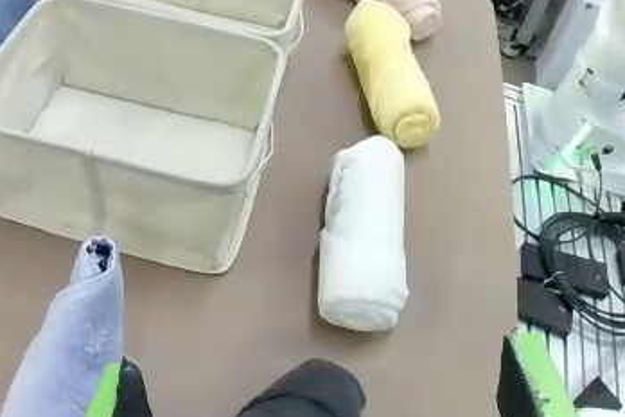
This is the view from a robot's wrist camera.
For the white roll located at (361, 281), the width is 8.1 centimetres.
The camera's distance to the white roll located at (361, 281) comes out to 58.7 centimetres.
